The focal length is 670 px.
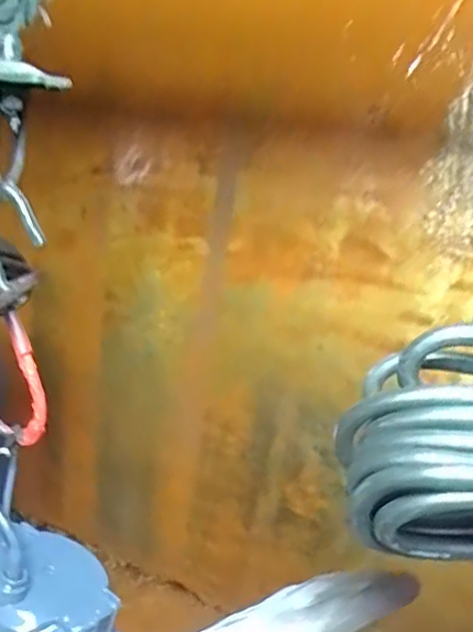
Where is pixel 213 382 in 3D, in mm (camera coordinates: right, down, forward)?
(-45, 128, 1268)

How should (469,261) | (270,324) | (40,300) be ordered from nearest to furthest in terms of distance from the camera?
(469,261) → (270,324) → (40,300)

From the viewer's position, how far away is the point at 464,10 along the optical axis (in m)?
1.05

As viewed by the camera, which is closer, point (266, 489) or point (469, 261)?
point (469, 261)

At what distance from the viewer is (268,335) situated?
1207 millimetres

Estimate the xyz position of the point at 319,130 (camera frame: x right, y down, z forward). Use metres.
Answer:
(0.116, -0.272, 1.131)

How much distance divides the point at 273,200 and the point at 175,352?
32.9cm

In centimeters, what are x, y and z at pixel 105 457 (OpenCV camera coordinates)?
(-28.6, 30.8, 140.8)

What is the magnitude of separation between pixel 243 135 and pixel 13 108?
775mm

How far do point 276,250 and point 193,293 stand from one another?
17.4 cm

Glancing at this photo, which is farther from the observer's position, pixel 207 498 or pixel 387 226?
pixel 207 498

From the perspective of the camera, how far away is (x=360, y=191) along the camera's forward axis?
111.7 centimetres

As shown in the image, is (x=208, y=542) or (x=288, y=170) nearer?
(x=288, y=170)

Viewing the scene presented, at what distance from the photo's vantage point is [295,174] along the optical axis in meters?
1.15

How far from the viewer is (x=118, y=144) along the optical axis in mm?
1278

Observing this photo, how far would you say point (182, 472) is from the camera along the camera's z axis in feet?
4.46

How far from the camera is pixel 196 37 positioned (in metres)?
1.25

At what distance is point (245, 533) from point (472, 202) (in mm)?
726

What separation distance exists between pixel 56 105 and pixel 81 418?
1.983 feet

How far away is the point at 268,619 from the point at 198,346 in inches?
36.20

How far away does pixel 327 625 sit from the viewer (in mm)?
366

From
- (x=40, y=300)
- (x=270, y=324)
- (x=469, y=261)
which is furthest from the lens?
(x=40, y=300)

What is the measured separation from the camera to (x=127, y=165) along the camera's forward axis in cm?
128.9
